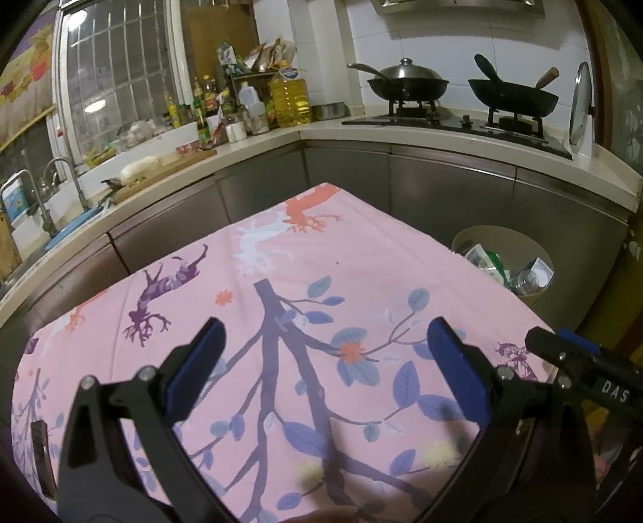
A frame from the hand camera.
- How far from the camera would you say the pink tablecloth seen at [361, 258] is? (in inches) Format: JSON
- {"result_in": 14.5}
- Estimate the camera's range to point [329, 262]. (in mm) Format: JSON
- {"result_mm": 369}
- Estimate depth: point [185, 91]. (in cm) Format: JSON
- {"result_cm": 90.7}
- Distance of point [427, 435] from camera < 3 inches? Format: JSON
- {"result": false}
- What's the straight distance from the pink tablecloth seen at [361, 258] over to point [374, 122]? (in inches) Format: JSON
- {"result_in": 21.6}
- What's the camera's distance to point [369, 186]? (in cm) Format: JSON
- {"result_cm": 77.8}
